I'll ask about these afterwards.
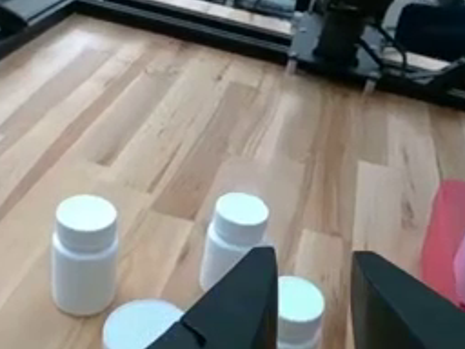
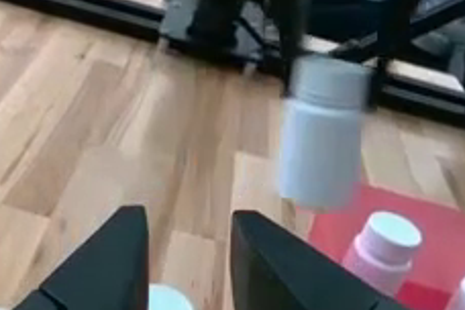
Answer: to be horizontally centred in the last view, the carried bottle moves left.
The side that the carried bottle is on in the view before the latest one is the left.
